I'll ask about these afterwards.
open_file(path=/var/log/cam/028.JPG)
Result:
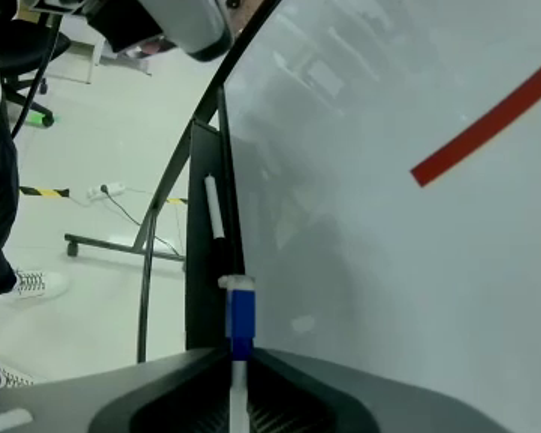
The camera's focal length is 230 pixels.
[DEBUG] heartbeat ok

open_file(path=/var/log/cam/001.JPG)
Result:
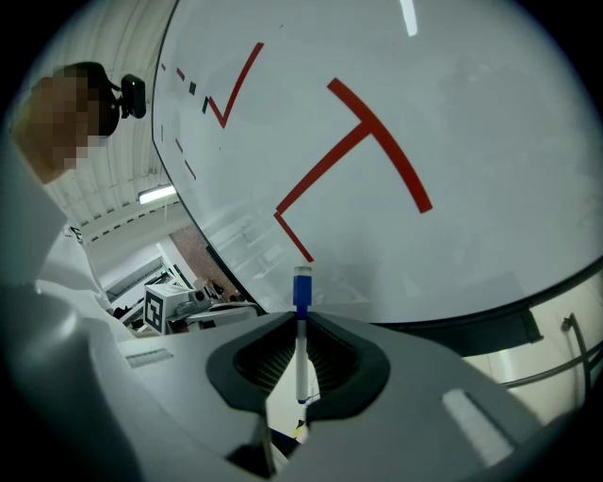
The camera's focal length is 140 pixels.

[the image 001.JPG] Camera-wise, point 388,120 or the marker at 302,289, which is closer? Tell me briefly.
Point 388,120 is closer.
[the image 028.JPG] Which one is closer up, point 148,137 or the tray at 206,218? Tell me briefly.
The tray at 206,218 is in front.
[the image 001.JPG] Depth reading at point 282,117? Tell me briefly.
Close to 4.3 inches.
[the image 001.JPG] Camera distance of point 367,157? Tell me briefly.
3.7 inches.
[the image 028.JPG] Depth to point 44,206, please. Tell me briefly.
Looks like 25.8 inches.
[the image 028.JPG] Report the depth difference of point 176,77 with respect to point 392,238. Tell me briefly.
It's 62.3 inches farther away.
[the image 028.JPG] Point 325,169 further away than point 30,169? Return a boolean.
False
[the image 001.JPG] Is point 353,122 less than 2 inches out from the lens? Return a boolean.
False
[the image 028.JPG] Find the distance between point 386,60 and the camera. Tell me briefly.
It's roughly 4.7 inches from the lens.
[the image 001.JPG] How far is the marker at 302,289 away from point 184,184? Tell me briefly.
Close to 17.7 inches.
